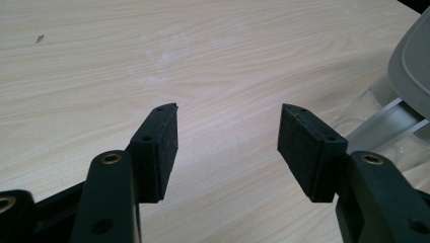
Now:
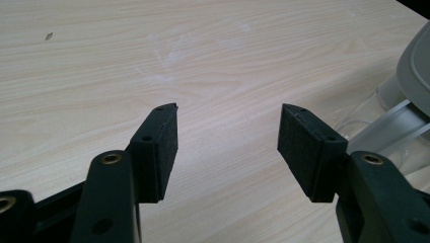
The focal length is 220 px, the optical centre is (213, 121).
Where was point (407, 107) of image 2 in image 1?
[399, 105]
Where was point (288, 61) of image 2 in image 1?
[283, 59]
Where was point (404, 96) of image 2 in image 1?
[396, 94]
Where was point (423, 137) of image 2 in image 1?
[416, 135]
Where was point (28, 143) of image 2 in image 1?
[19, 147]
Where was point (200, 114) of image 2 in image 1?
[193, 115]
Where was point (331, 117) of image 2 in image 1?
[326, 116]
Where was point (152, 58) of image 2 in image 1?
[145, 59]
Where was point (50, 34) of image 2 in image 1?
[41, 37]
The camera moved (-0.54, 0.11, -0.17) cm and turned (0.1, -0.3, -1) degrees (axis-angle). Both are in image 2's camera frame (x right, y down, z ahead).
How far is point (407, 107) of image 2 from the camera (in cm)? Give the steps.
Match in image 1: (399, 105)
Lens distortion: small
Corrected for the turn = (399, 105) rotated by (-0.1, 0.3, 1) degrees = (401, 109)
Disparity in x = 401 - 407 = -6 px, too small to triangulate
Estimated depth ≈ 14.6 cm
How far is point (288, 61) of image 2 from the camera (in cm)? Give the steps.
Match in image 1: (283, 59)
Lens distortion: small
Corrected for the turn = (283, 59) rotated by (-0.1, 0.3, 1) degrees = (285, 61)
Disparity in x = 285 - 288 = -3 px, too small to triangulate
Estimated depth ≈ 30.3 cm
